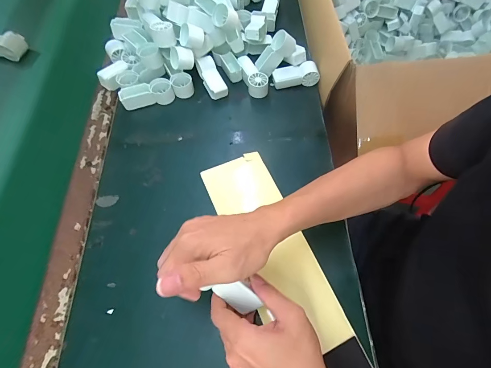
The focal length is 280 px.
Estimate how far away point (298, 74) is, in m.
0.55
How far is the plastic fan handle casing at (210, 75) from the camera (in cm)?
55.5
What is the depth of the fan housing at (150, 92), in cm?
52.7
